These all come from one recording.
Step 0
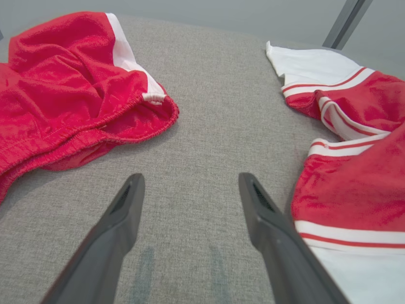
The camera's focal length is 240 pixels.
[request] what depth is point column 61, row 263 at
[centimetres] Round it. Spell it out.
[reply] Fifteen centimetres
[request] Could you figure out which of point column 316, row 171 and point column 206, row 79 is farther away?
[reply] Point column 206, row 79
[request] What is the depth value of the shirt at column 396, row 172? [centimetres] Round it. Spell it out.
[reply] Nineteen centimetres
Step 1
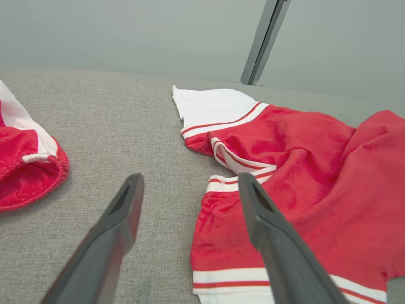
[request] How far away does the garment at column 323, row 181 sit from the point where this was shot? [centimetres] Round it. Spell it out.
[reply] Twenty-five centimetres
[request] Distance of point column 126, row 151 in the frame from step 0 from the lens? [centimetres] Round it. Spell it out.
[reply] Twenty centimetres
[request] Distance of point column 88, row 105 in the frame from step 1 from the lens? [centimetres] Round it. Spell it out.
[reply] Thirty-one centimetres
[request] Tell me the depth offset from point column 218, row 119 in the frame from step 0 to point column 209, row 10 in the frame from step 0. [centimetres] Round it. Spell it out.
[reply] Thirty-nine centimetres
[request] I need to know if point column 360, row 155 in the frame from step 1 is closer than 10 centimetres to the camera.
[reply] No
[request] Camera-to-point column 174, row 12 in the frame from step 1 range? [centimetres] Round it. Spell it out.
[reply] Sixty centimetres
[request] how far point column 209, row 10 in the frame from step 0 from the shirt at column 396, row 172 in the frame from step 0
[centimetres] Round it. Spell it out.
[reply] Sixty centimetres
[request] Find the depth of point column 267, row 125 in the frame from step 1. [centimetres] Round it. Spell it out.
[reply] Thirty-four centimetres
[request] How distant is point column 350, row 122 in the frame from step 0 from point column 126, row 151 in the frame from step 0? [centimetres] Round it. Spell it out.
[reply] Twenty centimetres
